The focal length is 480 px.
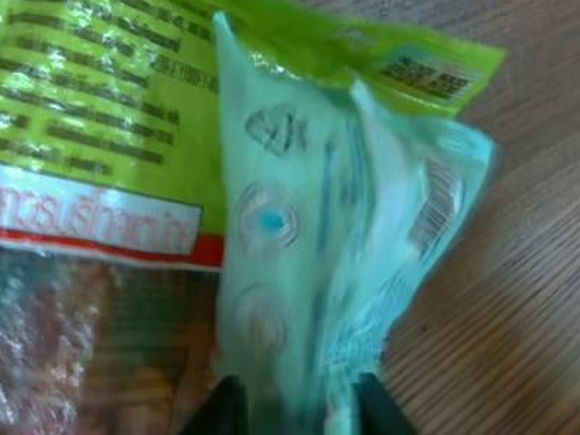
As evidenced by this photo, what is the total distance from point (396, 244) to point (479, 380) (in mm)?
152

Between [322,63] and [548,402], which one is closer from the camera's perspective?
[322,63]

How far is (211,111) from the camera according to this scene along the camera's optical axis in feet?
0.350

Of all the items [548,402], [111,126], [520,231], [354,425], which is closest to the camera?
[354,425]

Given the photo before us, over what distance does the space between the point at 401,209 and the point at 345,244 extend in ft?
0.043

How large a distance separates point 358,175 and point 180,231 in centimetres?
4.4

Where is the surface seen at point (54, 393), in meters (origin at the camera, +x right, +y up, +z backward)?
(-0.052, -0.039, -0.104)

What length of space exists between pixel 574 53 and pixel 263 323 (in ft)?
0.611

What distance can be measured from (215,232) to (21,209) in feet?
0.134

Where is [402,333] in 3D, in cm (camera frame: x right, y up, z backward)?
(4.4, -4.5, -18.3)

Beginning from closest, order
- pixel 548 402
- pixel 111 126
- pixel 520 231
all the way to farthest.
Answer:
1. pixel 111 126
2. pixel 520 231
3. pixel 548 402

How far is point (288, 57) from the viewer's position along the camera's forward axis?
10.7cm

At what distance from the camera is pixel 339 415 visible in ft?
0.261

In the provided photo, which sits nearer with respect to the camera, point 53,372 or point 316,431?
point 316,431

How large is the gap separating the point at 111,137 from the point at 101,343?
0.045 metres

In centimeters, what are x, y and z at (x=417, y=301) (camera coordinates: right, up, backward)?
(4.9, -3.3, -18.2)

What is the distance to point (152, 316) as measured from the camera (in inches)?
4.37

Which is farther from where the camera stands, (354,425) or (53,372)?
(53,372)

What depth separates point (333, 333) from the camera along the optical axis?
87mm

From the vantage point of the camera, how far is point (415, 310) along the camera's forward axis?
18.3cm

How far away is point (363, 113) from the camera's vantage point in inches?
3.76

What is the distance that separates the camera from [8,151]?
9.4 cm

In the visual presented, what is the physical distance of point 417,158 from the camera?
98 millimetres
